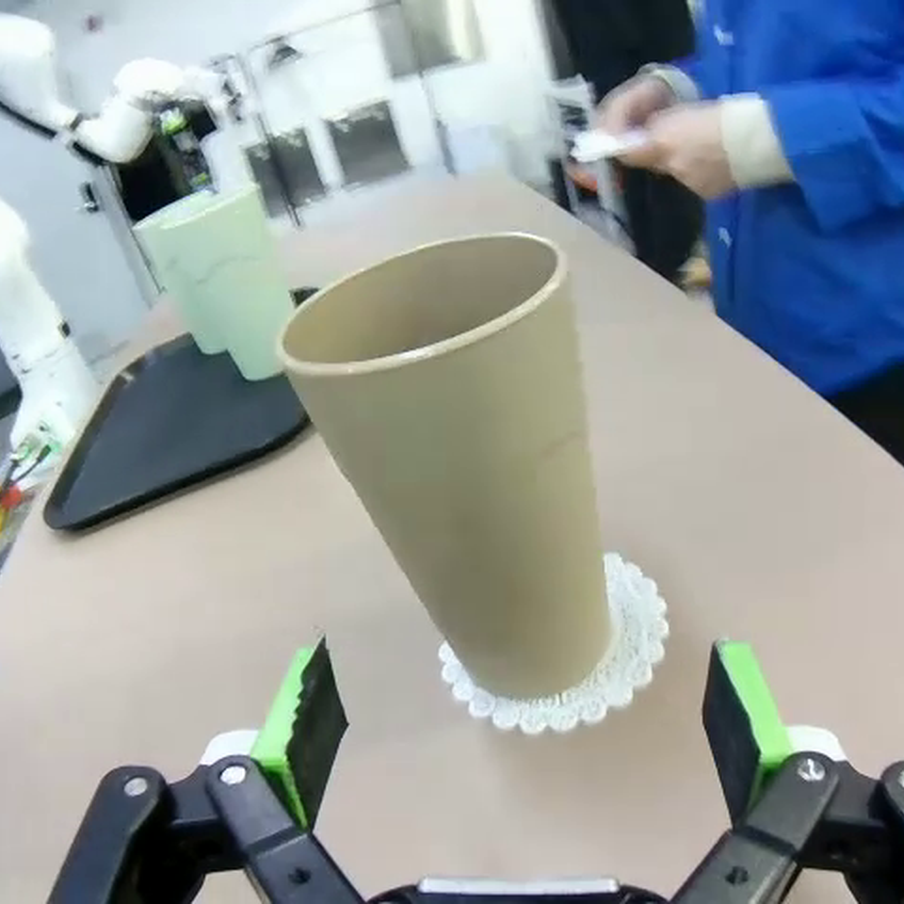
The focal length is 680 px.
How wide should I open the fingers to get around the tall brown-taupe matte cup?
2.8 in.

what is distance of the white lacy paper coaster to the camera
10.4 in.

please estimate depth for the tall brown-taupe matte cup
7.1 in.

